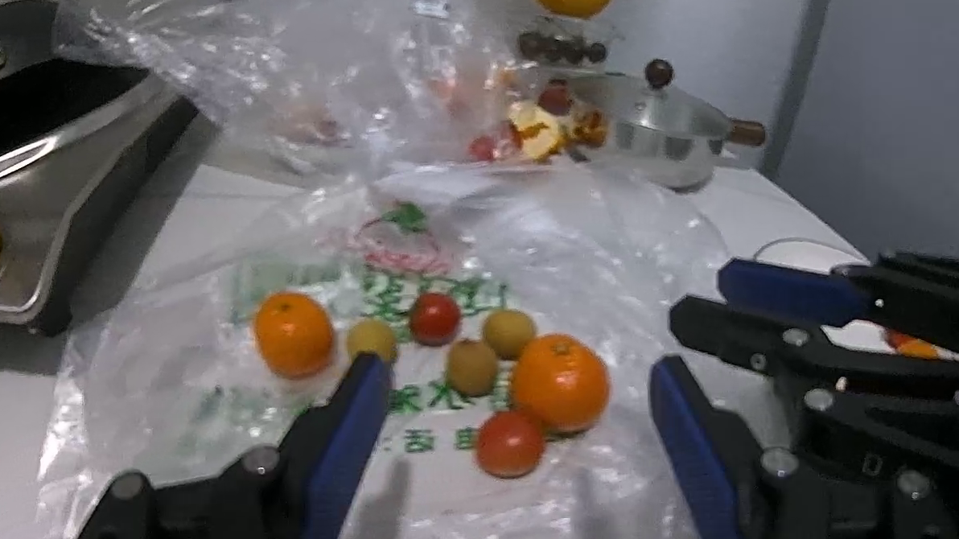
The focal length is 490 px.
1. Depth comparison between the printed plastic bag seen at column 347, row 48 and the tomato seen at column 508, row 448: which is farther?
printed plastic bag
